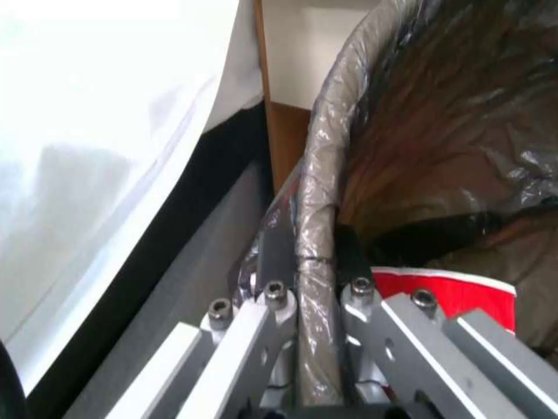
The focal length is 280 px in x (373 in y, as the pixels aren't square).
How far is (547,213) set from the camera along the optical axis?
8.41 inches

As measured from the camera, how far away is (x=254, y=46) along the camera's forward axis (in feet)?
1.61

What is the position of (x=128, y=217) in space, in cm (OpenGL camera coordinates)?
(-13.9, -0.4, -26.8)

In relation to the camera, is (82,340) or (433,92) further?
(82,340)

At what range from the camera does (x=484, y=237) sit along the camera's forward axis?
0.23 m

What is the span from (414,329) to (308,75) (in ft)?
1.45

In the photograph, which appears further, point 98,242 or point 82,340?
point 82,340

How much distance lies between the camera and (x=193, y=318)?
459 mm

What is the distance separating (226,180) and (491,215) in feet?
1.32

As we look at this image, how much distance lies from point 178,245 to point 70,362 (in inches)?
6.58

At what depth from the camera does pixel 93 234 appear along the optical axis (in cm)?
24.8

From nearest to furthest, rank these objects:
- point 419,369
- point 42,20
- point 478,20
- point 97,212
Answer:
point 419,369
point 478,20
point 42,20
point 97,212

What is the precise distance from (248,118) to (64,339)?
0.38m

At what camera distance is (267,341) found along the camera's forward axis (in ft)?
0.29

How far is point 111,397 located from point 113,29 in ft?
1.02

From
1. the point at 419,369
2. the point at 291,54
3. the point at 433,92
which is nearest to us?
the point at 419,369

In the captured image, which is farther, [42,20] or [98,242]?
[98,242]

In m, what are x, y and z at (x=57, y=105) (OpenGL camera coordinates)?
(-0.167, 0.062, -0.216)

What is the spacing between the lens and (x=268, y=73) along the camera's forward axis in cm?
51.3

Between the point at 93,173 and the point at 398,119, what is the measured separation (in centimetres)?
24.2

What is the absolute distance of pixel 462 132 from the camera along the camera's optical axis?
203 millimetres

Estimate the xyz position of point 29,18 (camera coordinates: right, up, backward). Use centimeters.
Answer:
(-17.7, 10.5, -20.4)

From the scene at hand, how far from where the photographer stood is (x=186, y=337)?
3.57 inches
